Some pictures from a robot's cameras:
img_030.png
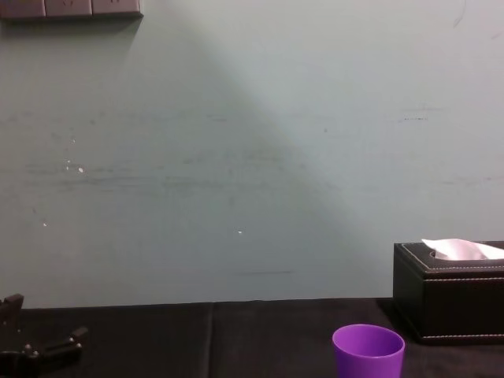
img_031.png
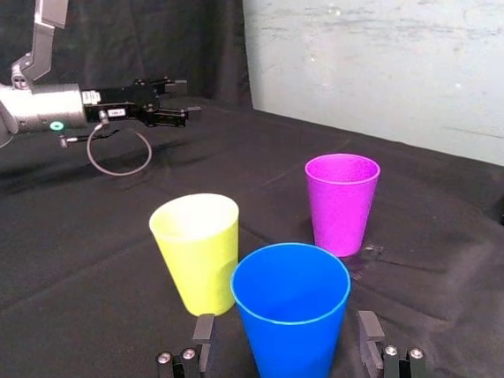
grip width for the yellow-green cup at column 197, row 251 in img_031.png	5.4cm
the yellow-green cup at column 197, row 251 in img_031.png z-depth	22.7cm
